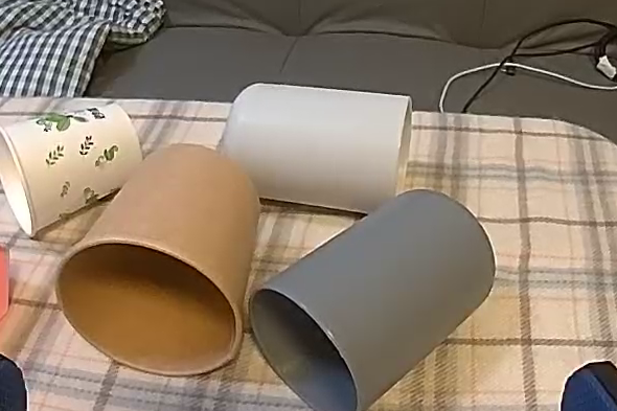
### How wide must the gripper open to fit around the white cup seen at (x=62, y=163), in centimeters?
Around 6.0 centimeters

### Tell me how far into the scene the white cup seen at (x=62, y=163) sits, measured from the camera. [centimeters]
Around 35.5 centimeters

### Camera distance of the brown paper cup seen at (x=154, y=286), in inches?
Around 13.2 inches

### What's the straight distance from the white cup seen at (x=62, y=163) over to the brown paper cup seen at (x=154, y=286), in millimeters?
Around 90 millimeters

